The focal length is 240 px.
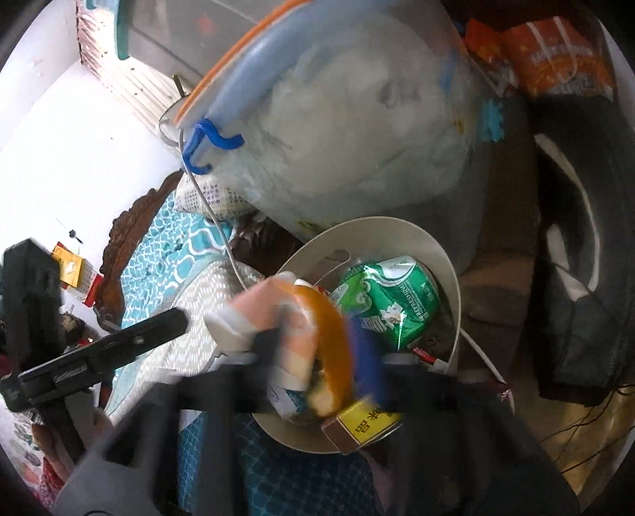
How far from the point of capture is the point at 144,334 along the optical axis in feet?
0.38

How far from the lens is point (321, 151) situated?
225 millimetres

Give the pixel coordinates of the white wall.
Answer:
(79,131)

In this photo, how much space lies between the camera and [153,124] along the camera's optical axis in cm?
168.5

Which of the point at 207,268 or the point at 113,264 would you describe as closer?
the point at 207,268

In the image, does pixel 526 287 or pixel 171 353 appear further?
pixel 171 353

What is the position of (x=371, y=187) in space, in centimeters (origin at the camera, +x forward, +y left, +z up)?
(24.5, -5.5, 7.1)

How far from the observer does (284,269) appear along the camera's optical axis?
0.28 m

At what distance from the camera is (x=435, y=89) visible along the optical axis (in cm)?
18.7

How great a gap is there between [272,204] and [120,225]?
2215 mm

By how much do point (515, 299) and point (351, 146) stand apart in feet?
0.98

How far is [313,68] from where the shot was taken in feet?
0.48

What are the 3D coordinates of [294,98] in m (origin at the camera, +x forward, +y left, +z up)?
(0.175, 0.020, 0.132)

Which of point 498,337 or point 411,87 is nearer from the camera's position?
point 411,87

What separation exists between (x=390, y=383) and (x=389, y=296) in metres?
0.14

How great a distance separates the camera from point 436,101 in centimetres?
18.9

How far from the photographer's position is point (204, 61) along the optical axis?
0.786ft

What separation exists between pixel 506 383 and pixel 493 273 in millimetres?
166
